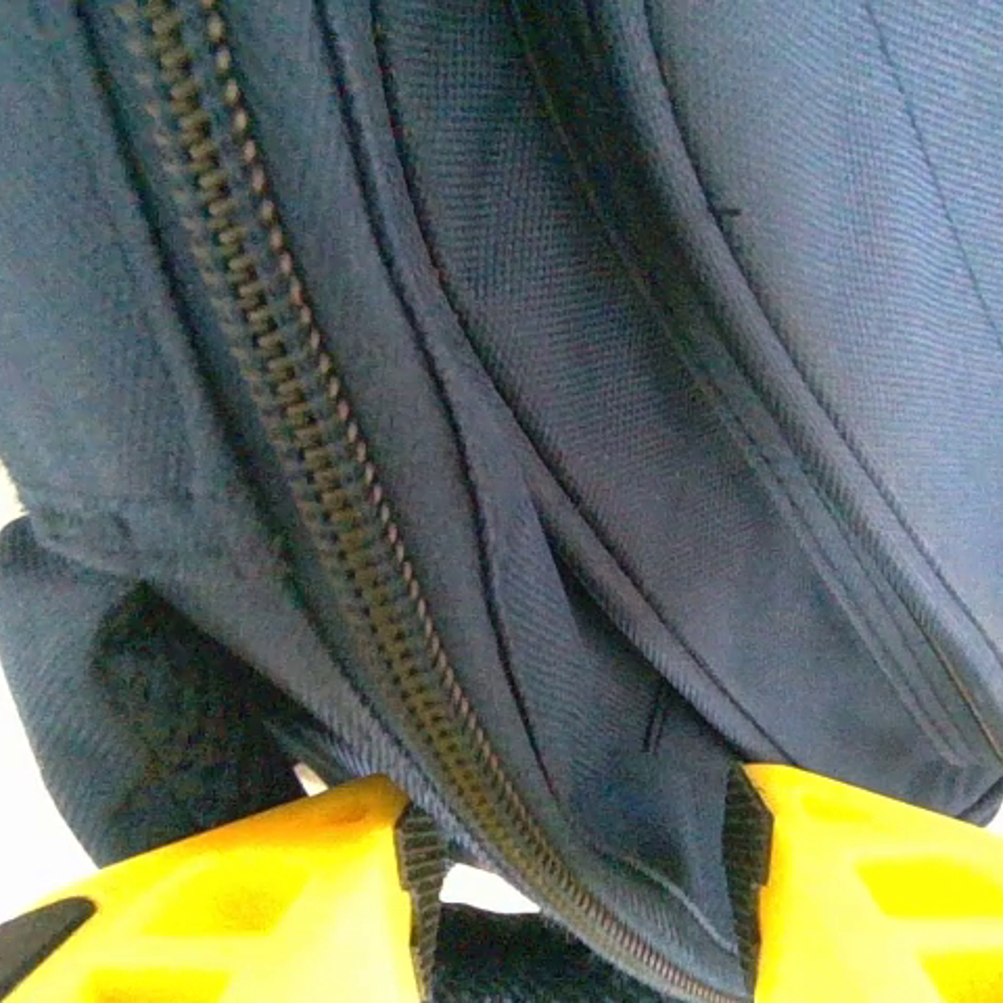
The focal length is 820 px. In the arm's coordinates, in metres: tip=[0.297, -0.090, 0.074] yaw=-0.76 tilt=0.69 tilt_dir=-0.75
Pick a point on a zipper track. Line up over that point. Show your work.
Zipper track: pixel (299, 460)
Going straight down, the gripper lands at: (585, 806)
Offset right in the image ≈ -0.025 m
Offset up in the image ≈ 0.048 m
Image right, in the arm's axes = (cos(yaw), sin(yaw)) = (cos(-0.76), sin(-0.76)) = (0.725, -0.689)
Image up, in the arm's axes = (-sin(yaw), cos(yaw)) = (0.689, 0.725)
Move = offset right · image right + offset up · image up = -0.025 · (0.725, -0.689) + 0.048 · (0.689, 0.725) = (0.015, 0.052) m
New position = tip + move = (0.297, -0.090) + (0.015, 0.052) = (0.312, -0.038) m
Length of the move = √(0.015² + 0.052²) = 0.054 m
Lined up before the move (within 0.02 m)? 0.054 ≥ 0.02, so no
